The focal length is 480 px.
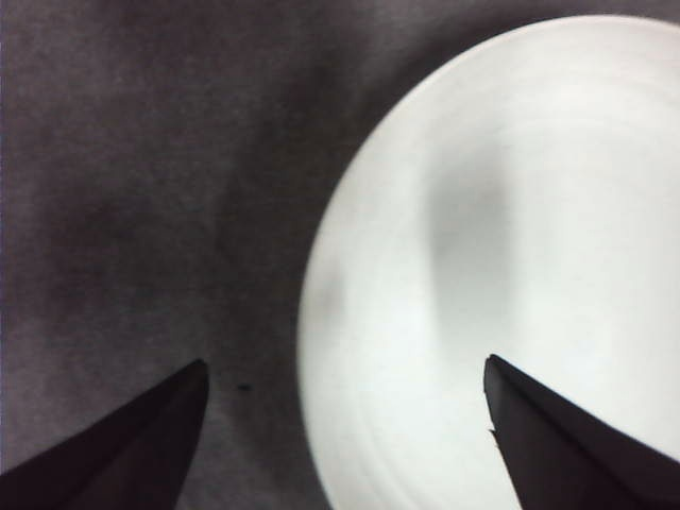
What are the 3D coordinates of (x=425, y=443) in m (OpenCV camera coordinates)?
(0.027, 0.065, 0.168)

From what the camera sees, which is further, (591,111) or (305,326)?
(591,111)

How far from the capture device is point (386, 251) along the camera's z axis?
0.161m

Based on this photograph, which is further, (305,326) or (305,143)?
(305,143)

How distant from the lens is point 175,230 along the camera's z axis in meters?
0.154

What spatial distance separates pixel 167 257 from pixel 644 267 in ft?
0.555

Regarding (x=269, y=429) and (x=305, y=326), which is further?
(x=269, y=429)

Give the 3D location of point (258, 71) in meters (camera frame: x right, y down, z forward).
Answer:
(-0.029, -0.060, 0.157)

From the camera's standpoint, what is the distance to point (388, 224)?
0.158 metres

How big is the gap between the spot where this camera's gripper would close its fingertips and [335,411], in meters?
0.030

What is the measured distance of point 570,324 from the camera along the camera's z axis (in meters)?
0.175

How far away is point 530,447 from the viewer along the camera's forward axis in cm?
9.7

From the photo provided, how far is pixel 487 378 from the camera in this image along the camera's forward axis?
120 mm

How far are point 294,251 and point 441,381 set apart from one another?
0.068m

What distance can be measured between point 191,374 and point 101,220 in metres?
0.067

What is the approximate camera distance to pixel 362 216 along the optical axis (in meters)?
0.148

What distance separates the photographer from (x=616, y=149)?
0.175 metres

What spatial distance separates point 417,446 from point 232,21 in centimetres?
15.4

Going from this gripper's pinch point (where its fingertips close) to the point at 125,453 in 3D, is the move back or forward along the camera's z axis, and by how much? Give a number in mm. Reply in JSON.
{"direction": "back", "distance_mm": 38}

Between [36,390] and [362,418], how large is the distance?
0.333 ft

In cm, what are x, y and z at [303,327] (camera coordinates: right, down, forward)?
(-1.2, 2.0, 13.5)

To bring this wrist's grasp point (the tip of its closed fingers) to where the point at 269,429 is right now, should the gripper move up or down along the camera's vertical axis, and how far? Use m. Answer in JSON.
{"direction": "down", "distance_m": 0.028}

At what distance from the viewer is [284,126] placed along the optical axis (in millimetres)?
159

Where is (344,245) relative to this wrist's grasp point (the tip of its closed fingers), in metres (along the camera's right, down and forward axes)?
(-0.002, -0.033, 0.022)

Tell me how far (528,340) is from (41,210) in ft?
0.543
